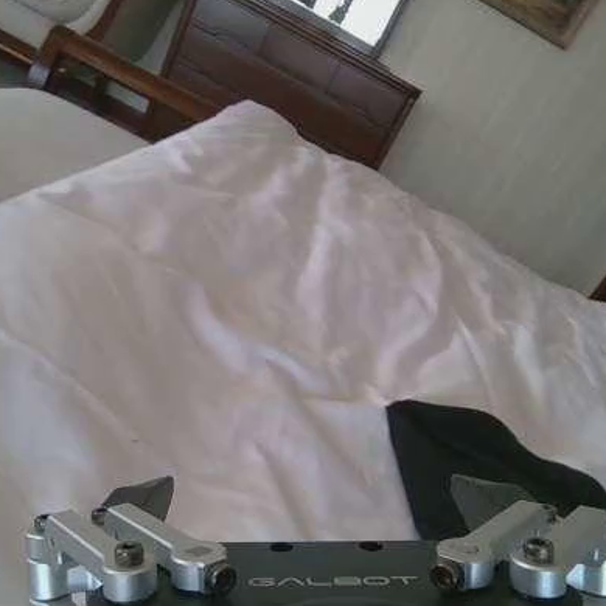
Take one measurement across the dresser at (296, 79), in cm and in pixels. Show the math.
True size ~ 110.6 cm
Opposite edges: (179, 21), (396, 129)
Size in pixels = sqrt((396 - 179)**2 + (129 - 21)**2) = 242 px
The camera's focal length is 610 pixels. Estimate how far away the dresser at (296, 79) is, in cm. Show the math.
Depth = focal length * true size / size in pixels = 610 * 110.6 / 242 = 278.8 cm
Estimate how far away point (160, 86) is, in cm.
151.5
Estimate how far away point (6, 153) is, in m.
1.024
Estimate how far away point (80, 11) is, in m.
2.596
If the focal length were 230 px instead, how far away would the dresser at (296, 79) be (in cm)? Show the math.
Depth = focal length * true size / size in pixels = 230 * 110.6 / 242 = 105.1 cm
